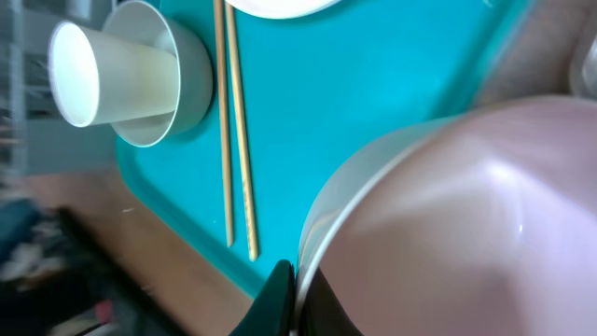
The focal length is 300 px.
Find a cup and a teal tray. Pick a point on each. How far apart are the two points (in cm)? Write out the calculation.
Cup: pixel (115, 76), depth ≈ 21.5 cm
Teal tray: pixel (361, 69), depth ≈ 20.5 cm
Difference in the image plane ≈ 17.4 cm
Depth difference = 21.5 - 20.5 = 1.0 cm
Total distance = √(difference in the image plane² + depth difference²) = √(17.4² + 1.0²) = 17.4 cm
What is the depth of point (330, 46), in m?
0.213
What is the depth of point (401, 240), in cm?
14.9
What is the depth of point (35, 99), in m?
0.267
